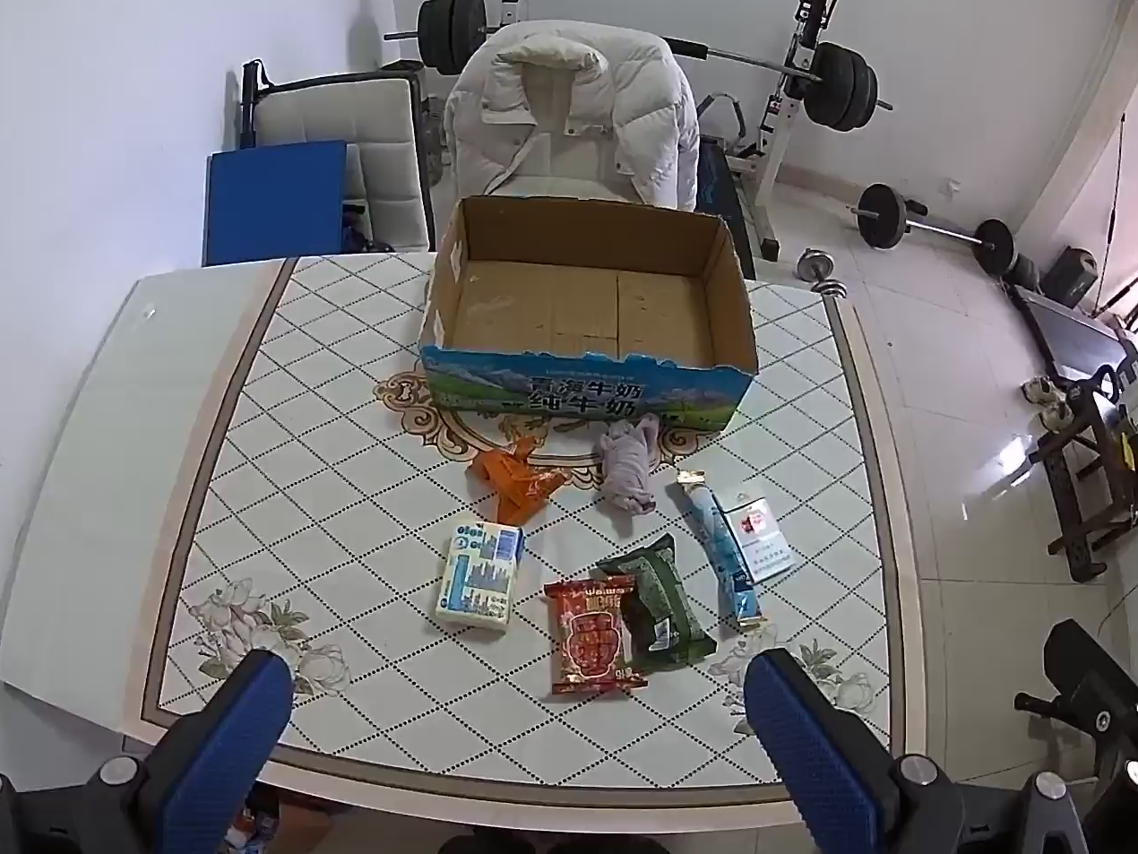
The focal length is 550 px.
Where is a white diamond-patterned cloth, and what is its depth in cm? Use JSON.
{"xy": [331, 510], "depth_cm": 55.9}
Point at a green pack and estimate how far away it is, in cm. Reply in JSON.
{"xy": [669, 635], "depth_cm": 45.8}
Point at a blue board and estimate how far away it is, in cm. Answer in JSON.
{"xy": [276, 199], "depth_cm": 91.4}
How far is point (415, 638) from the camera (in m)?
0.503
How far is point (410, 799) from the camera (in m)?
0.439
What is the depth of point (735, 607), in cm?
48.6
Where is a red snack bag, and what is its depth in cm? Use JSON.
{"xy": [594, 643], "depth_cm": 47.5}
